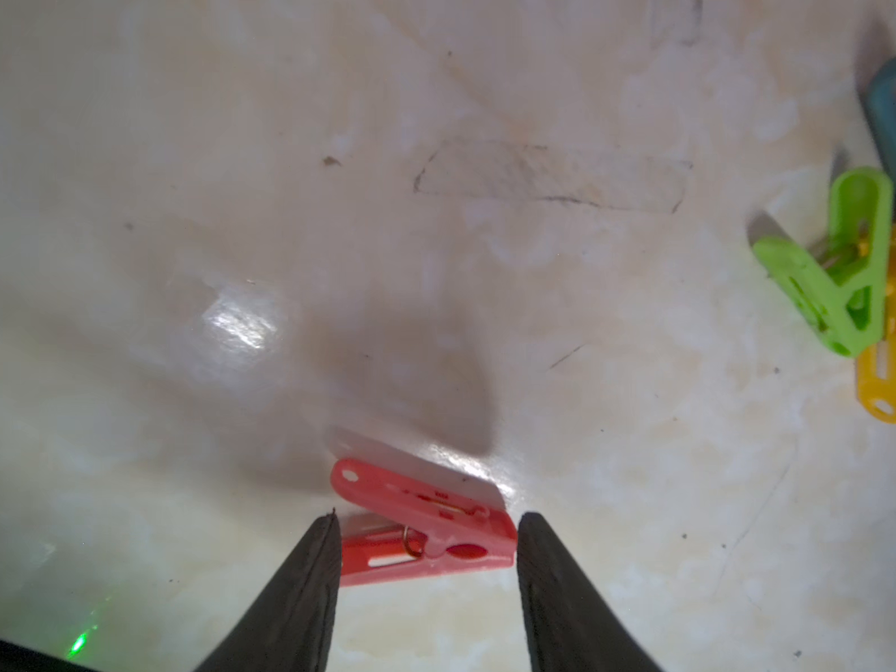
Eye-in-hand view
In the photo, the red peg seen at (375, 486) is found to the left of the gripper.
